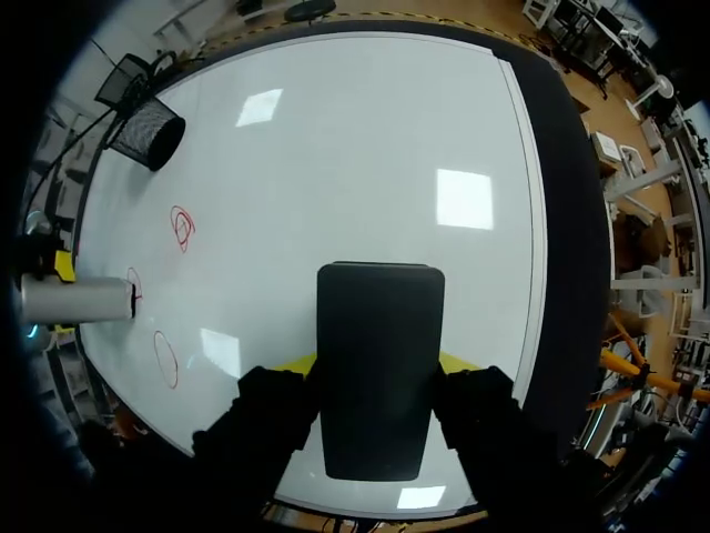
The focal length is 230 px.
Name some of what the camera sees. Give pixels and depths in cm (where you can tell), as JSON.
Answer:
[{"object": "probe", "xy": [72, 298]}, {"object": "eraser", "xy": [379, 366], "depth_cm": 8.7}]

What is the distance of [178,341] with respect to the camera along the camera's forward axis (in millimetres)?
174

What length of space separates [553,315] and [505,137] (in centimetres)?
17.0

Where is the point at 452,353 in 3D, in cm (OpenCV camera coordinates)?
(6.2, 6.6, 16.2)

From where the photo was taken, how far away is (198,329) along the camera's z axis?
0.173 metres

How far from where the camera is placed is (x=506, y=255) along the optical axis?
0.163 m

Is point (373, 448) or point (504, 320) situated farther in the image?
point (504, 320)

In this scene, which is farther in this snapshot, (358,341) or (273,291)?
(273,291)

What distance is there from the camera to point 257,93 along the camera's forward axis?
0.184 meters

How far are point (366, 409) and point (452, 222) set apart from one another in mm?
139

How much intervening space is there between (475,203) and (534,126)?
13.3 centimetres

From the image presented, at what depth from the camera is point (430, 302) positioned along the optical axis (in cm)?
8.8

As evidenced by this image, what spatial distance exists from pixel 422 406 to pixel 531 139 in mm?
247

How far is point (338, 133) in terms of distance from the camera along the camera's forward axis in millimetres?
175

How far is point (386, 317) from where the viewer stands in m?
0.087

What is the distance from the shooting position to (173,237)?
18.0 cm

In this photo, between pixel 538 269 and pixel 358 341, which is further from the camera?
pixel 538 269

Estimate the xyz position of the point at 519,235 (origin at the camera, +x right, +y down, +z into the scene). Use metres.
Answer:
(0.122, -0.026, 0.163)
